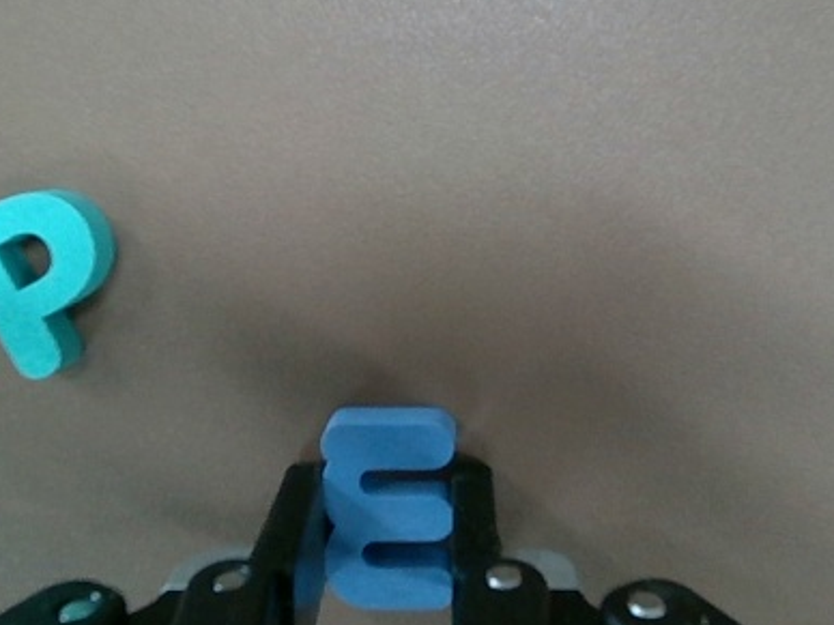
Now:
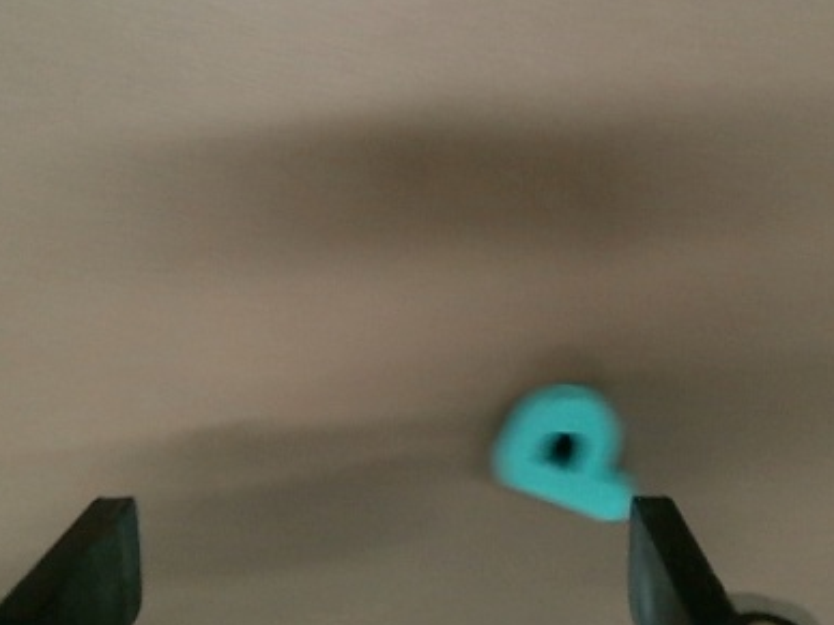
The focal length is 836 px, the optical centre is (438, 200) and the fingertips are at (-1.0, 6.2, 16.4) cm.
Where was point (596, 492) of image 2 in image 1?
[31, 332]
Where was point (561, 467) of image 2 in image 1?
[10, 270]
